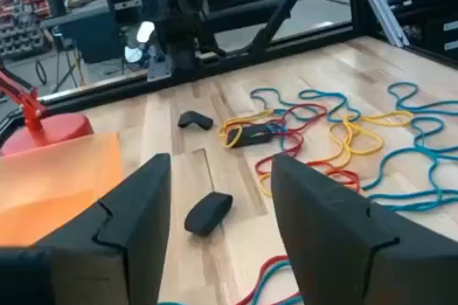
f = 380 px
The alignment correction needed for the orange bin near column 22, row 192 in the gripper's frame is 18.4 cm to the left and 16.6 cm down.
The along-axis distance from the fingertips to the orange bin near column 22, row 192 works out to 24.2 cm.
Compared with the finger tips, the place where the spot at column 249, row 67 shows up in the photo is higher.
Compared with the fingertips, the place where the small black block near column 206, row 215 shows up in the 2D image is lower.
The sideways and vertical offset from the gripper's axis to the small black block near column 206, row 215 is 0.4 cm to the right and 13.0 cm down.
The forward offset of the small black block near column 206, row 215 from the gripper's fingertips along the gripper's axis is 15.5 cm.
